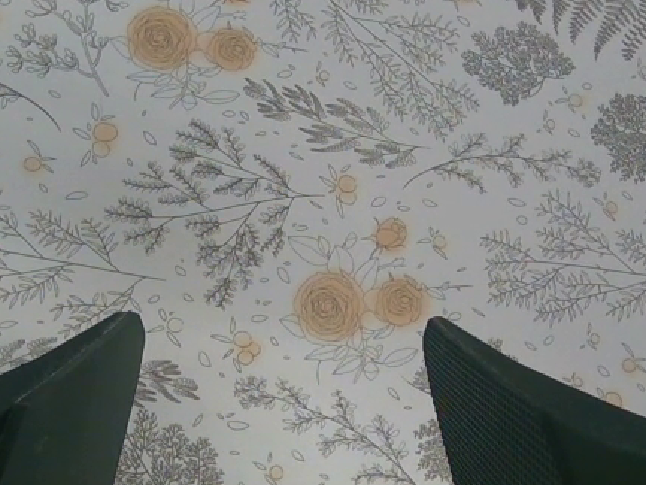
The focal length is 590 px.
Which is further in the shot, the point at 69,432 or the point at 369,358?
the point at 369,358

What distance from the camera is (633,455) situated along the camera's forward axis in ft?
0.21

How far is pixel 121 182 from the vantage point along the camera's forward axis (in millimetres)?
314

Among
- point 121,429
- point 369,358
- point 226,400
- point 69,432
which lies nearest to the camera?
point 69,432

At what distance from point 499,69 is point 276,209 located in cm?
17.0

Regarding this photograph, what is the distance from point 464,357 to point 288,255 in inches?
8.46

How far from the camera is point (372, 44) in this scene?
1.187 feet

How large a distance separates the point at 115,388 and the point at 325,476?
0.21m

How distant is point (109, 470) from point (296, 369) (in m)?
0.20

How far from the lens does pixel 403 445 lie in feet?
1.05

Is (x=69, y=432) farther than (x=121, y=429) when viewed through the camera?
No

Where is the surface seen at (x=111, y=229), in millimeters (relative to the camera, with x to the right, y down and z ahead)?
(-114, -7, 309)

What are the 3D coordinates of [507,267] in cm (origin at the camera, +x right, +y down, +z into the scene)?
(10.9, 1.5, 35.3)

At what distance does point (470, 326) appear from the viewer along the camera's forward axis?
341mm

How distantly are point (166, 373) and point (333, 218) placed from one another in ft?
0.41

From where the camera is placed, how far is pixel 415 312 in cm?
33.5

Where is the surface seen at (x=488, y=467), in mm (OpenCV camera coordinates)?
(29, 40, 103)

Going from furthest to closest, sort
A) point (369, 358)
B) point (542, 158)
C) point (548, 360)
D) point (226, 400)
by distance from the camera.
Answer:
1. point (542, 158)
2. point (548, 360)
3. point (369, 358)
4. point (226, 400)

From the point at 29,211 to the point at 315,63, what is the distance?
0.601ft

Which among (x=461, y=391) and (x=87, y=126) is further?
(x=87, y=126)

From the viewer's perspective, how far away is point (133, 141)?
32.0 cm

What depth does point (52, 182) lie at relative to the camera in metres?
0.31

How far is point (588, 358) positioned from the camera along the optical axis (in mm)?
353
